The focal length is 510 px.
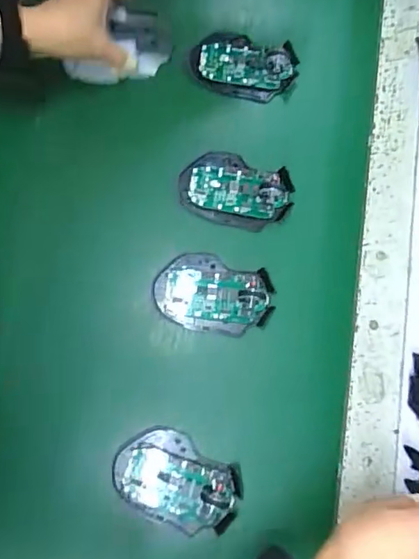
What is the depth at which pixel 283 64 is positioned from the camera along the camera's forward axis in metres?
0.54

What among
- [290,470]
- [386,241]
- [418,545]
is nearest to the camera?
[418,545]

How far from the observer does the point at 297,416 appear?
0.79 meters

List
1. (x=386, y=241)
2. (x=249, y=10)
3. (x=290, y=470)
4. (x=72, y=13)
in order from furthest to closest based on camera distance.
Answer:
(x=290, y=470)
(x=249, y=10)
(x=386, y=241)
(x=72, y=13)

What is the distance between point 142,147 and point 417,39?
1.098 ft

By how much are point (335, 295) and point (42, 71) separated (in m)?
0.51

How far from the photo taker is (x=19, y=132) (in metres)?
0.56

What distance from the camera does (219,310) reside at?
0.50m

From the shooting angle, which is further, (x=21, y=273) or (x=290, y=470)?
(x=290, y=470)

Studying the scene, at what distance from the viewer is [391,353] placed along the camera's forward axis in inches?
19.64

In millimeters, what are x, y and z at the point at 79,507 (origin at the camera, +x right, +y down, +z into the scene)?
(-136, 238, 553)

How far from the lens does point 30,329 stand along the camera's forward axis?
0.61 meters

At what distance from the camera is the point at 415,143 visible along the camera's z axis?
544 mm

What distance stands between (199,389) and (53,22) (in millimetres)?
561

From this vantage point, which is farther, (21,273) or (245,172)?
(21,273)

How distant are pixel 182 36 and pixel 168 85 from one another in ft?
0.32

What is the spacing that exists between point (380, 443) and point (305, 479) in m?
0.29

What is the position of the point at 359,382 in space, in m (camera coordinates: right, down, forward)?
(0.145, 0.099, 0.497)

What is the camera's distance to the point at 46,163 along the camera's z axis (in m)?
0.58

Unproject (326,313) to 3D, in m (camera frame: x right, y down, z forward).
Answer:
(0.182, 0.053, 0.800)

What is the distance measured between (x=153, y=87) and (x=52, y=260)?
9.18 inches

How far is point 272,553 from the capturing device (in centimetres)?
41.4

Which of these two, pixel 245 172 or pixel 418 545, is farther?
pixel 245 172
